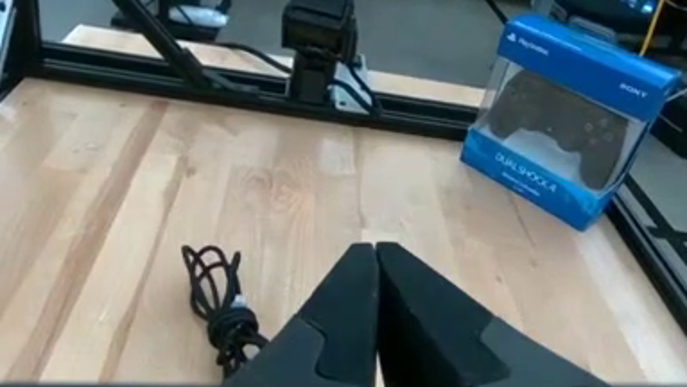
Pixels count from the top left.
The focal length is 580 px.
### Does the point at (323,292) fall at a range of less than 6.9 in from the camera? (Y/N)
Y

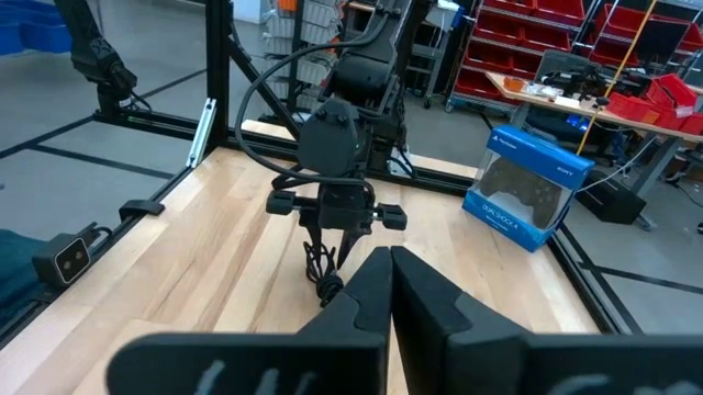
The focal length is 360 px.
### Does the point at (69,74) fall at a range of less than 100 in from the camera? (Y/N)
N

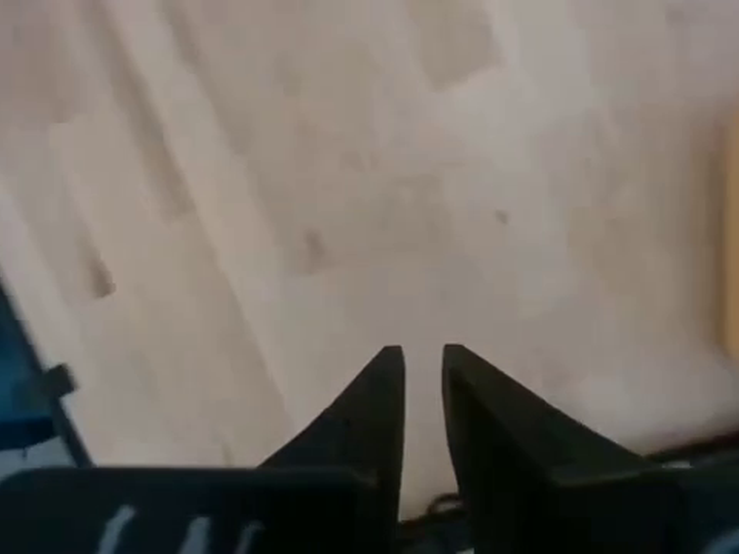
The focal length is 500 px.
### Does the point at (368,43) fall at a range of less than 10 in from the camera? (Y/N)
N

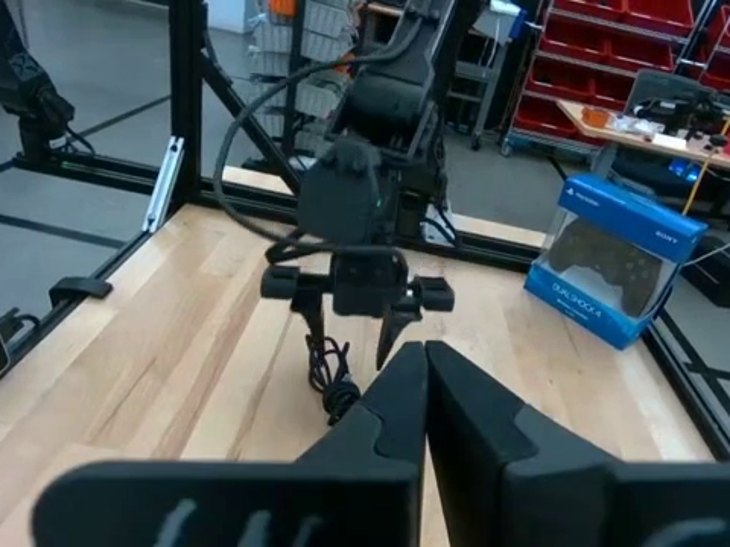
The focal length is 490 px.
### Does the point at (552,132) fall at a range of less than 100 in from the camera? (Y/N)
N

